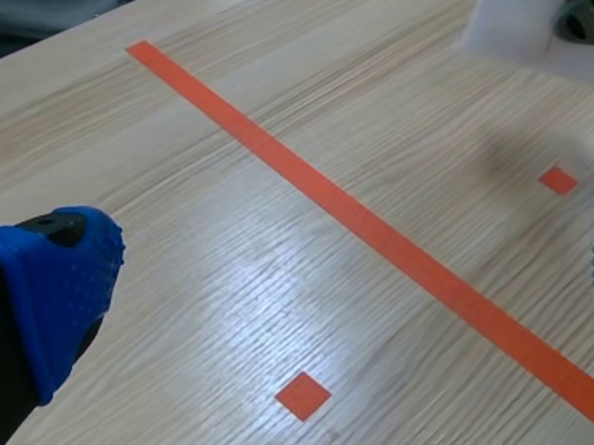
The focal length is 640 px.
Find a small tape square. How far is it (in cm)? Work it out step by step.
Position in the image: (305, 396)
Opposite edges: (290, 383), (317, 410)
Size in pixels = sqrt((317 - 290)**2 + (410 - 383)**2) = 38 px
True size ~ 1.9 cm
Depth = focal length * true size / size in pixels = 640 * 1.9 / 38 = 32.0 cm
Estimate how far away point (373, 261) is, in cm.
36.6
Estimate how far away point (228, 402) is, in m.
0.31
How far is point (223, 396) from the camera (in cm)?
31.2
